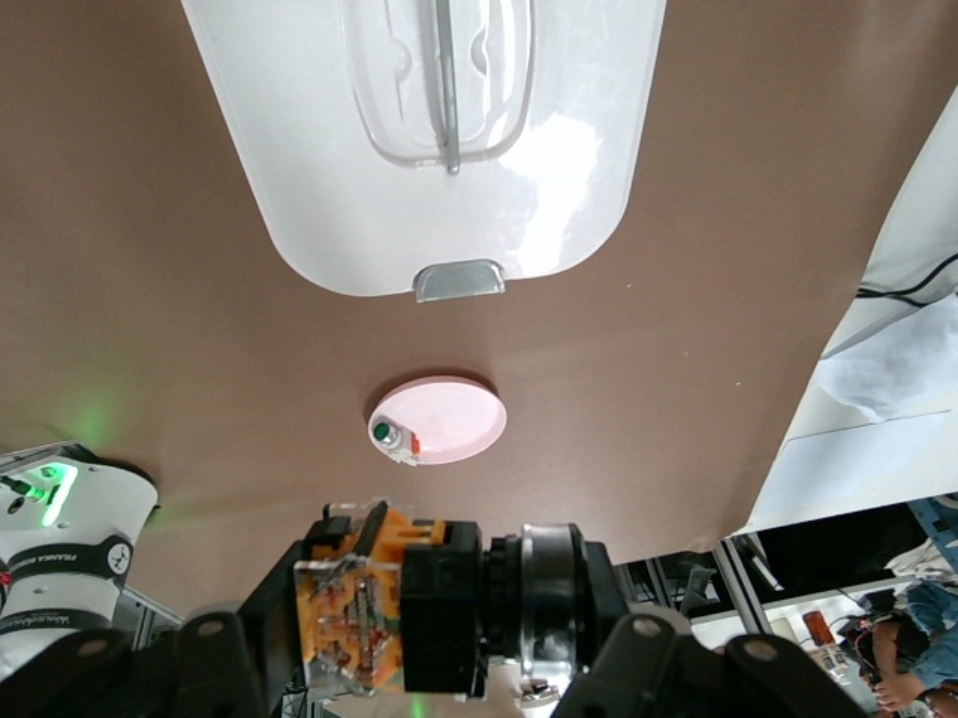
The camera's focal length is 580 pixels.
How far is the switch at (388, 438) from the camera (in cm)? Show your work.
Physical size ≈ 7.1 cm
Edges: (371, 431), (417, 451)
Apparent size = sqrt((417 - 371)^2 + (451 - 431)^2) = 50 px
Distance from the camera = focal length * physical size / apparent size = 580 * 7.1 / 50 = 82.4 cm
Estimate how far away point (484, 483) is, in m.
0.934
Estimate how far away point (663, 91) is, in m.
0.484
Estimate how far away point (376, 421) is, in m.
0.752
